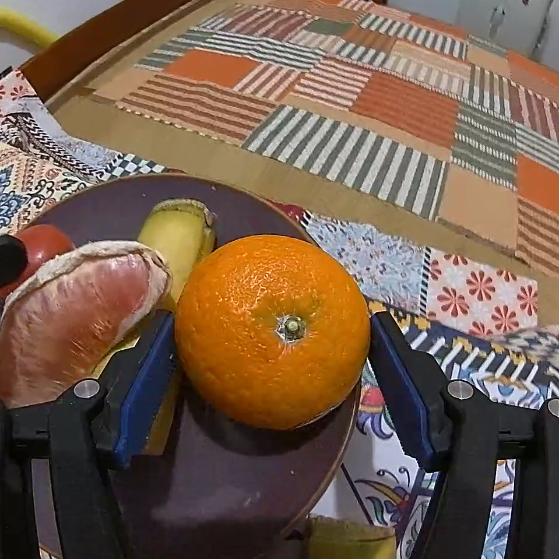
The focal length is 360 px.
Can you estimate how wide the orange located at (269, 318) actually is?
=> approx. 5.9 centimetres
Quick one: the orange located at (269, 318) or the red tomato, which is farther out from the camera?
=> the red tomato
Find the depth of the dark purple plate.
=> approx. 10.9 centimetres
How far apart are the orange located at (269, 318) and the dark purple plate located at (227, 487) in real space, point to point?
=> approx. 7.4 centimetres
